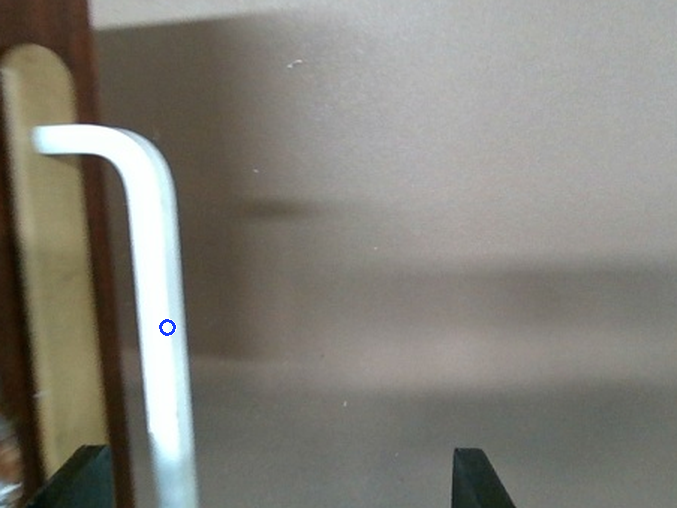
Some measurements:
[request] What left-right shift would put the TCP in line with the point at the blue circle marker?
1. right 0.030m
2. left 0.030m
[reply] 2. left 0.030m
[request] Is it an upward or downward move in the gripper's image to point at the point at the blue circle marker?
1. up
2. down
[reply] 1. up
